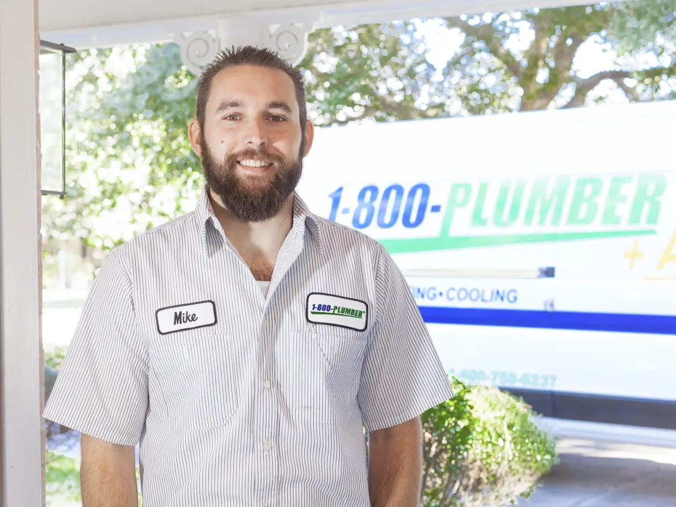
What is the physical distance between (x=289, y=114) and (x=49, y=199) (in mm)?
7045

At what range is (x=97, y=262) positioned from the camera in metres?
8.12

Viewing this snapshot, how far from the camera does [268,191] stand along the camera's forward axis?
4.69ft

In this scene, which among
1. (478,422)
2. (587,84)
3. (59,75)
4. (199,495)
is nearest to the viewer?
(199,495)

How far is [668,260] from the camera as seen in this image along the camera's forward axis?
15.9 feet

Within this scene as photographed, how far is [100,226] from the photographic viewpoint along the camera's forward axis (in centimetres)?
794

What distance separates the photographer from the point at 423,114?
22.9ft

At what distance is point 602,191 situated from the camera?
509 cm

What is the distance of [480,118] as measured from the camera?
219 inches

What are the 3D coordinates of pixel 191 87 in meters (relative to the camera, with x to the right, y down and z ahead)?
(-1.28, -1.44, 7.56)

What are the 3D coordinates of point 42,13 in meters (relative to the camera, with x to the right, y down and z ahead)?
(-1.37, -1.11, 4.04)

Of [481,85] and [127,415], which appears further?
[481,85]

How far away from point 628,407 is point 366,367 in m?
4.01

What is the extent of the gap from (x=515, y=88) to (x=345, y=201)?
1.86 m

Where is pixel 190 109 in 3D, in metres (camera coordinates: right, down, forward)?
(-1.29, -1.27, 7.63)

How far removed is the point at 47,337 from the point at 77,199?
4.87 ft

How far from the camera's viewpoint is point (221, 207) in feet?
4.99

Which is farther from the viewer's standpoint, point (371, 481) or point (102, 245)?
point (102, 245)

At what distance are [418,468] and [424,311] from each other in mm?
4115

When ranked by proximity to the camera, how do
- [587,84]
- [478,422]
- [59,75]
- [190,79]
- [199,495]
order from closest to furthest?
1. [199,495]
2. [59,75]
3. [478,422]
4. [587,84]
5. [190,79]

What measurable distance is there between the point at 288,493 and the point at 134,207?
266 inches

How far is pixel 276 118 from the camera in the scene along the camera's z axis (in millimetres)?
1467

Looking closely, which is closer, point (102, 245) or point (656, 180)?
point (656, 180)
